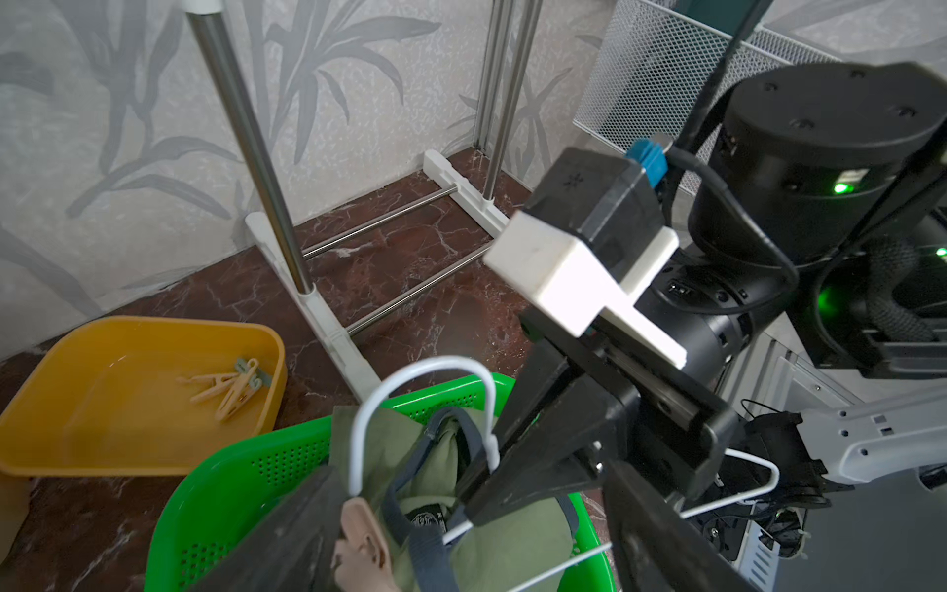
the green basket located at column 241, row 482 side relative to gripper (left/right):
left
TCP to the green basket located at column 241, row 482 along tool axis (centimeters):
16
